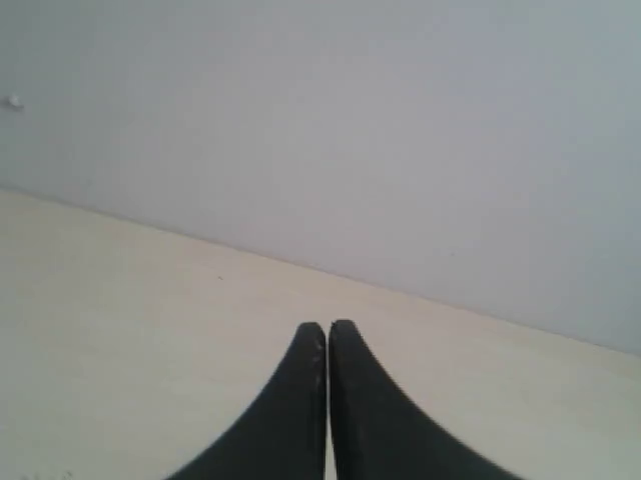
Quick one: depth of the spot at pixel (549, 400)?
Approximately 589mm

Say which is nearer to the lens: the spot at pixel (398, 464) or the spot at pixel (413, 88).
The spot at pixel (398, 464)

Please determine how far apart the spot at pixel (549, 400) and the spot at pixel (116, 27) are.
Approximately 631mm

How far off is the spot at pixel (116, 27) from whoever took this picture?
Approximately 499mm

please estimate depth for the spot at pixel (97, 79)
Approximately 530mm

